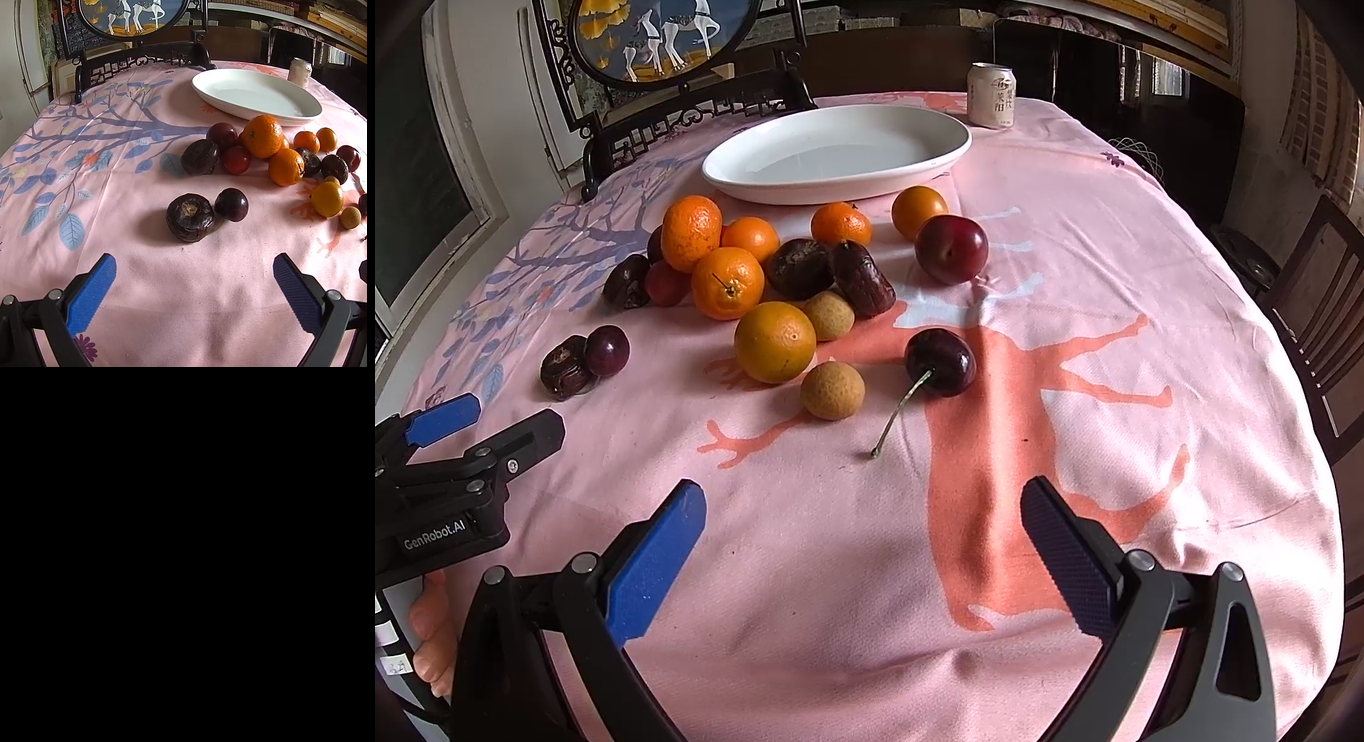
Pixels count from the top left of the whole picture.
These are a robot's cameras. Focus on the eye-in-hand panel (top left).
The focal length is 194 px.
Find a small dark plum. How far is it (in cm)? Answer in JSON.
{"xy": [231, 205], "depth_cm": 15.2}
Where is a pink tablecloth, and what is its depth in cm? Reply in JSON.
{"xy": [194, 313], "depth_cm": 12.1}
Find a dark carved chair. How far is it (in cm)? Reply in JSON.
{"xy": [152, 51], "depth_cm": 41.3}
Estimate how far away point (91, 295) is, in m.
0.075
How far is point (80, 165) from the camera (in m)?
0.218
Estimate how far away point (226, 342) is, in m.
0.104
